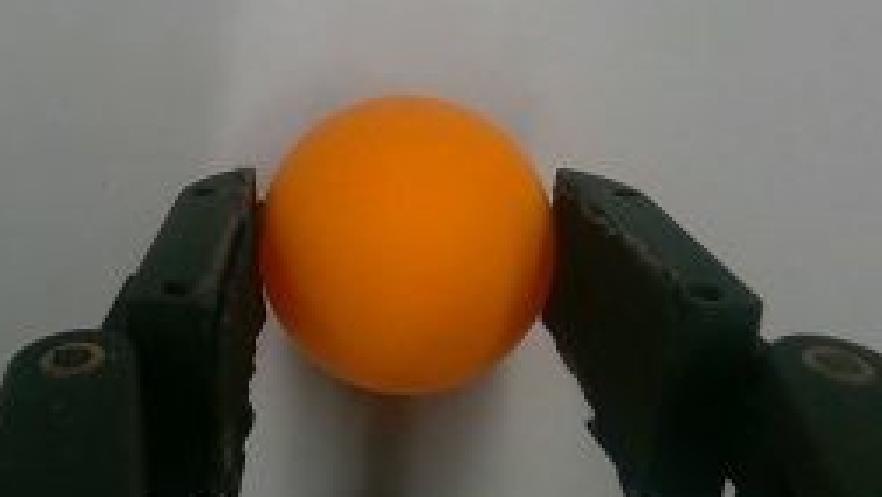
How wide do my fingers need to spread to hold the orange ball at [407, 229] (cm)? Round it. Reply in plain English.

Approximately 3 cm.

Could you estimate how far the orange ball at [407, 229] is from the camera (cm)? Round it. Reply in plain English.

I'd estimate 8 cm.

